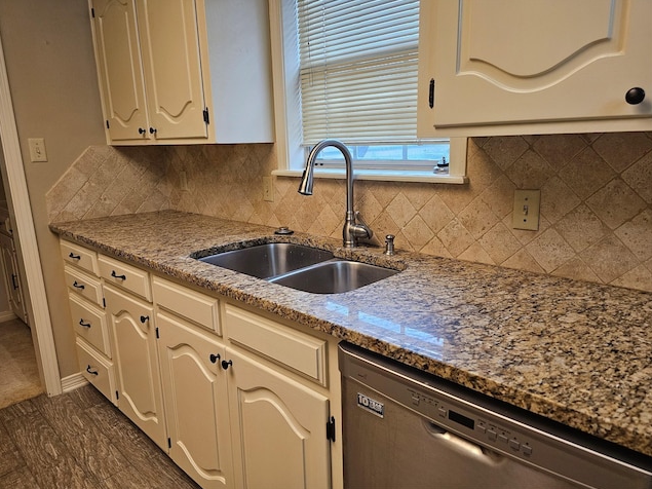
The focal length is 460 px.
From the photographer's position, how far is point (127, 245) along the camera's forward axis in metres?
1.84

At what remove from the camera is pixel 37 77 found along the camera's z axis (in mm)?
2189

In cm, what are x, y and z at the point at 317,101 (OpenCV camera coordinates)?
(-3, -60, 192)

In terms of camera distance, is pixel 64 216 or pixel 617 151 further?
pixel 64 216

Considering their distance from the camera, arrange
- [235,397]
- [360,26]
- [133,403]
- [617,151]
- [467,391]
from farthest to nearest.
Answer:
[133,403]
[360,26]
[235,397]
[617,151]
[467,391]

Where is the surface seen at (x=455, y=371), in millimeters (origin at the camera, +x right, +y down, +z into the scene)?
(221, 217, 779)

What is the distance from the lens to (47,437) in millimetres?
2103

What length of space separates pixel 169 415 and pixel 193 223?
912 mm

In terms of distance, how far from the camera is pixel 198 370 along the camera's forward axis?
1533 millimetres

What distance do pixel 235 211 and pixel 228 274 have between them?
958 mm

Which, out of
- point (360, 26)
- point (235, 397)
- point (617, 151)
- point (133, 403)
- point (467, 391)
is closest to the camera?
point (467, 391)

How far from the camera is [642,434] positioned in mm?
602

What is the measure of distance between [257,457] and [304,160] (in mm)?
1225

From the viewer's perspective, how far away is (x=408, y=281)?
4.14 ft

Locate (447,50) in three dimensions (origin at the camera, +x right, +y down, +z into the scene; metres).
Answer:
(0.27, -0.43, 1.02)

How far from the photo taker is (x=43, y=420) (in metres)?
2.23

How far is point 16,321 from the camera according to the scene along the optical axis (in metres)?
3.48

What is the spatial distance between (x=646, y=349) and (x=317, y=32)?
5.21 feet

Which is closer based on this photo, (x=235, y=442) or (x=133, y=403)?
(x=235, y=442)

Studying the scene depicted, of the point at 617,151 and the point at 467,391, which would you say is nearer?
the point at 467,391

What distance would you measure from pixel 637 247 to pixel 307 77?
4.48 ft

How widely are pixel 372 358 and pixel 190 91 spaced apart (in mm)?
1394

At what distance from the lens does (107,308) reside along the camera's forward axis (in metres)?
2.05
